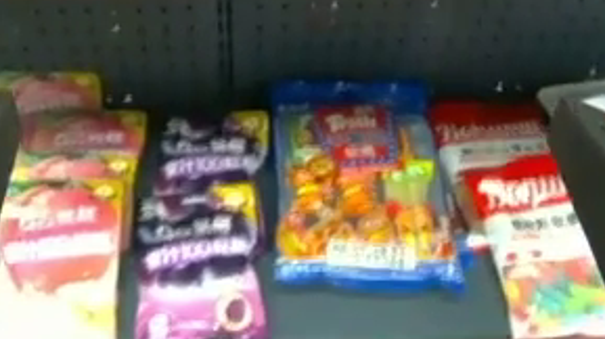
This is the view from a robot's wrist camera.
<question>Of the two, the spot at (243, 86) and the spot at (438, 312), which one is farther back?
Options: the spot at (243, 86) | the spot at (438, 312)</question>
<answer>the spot at (243, 86)</answer>
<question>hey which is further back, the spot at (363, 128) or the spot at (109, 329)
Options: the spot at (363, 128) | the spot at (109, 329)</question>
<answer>the spot at (363, 128)</answer>
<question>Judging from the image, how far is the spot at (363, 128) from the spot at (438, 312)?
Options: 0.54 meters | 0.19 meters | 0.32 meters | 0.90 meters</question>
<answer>0.19 meters</answer>
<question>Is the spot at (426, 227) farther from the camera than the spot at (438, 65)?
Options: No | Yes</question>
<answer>No</answer>
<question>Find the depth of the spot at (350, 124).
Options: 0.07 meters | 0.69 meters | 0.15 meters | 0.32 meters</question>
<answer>0.69 meters</answer>
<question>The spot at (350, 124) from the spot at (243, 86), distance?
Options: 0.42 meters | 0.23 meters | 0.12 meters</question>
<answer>0.12 meters</answer>
